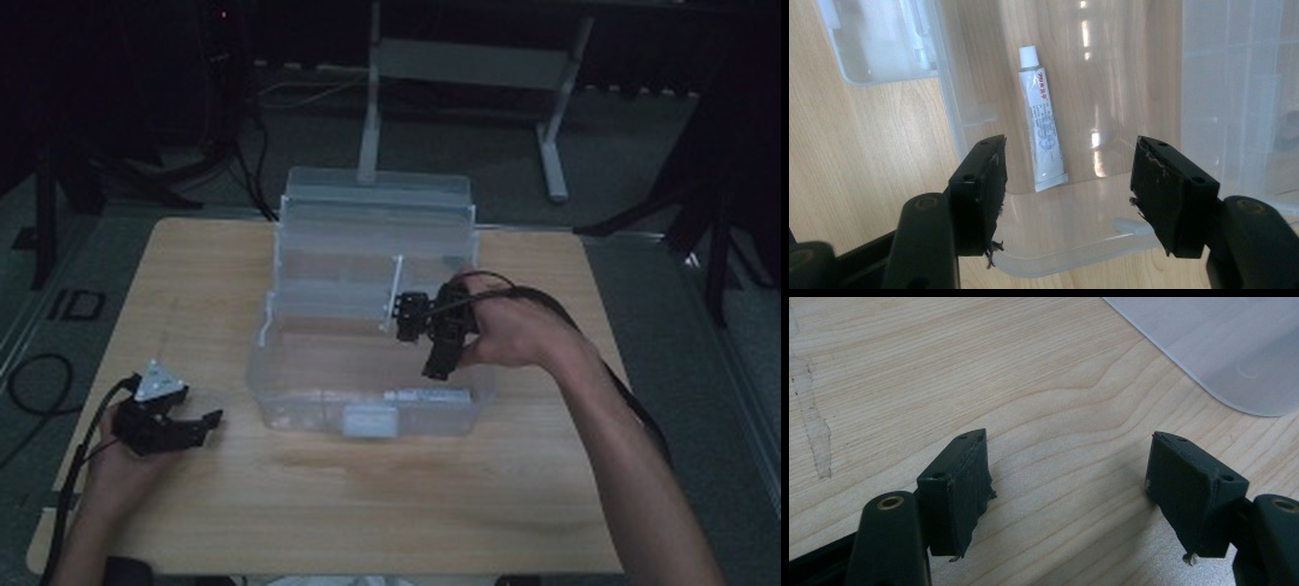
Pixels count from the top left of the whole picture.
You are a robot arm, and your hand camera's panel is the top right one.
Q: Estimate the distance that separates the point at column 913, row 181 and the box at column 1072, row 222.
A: About 6.4 inches.
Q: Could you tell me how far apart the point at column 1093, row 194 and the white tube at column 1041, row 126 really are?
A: About 3.7 inches.
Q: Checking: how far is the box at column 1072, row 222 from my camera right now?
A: About 10.9 inches.
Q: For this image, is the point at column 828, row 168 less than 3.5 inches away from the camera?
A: No.
